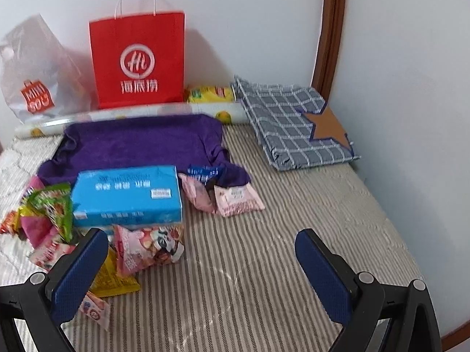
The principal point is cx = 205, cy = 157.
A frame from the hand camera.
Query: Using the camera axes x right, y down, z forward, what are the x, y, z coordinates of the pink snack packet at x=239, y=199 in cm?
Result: (5.8, 5.2, 34.4)
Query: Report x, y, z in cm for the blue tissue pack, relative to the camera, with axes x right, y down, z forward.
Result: (-7.6, 3.7, 28.4)
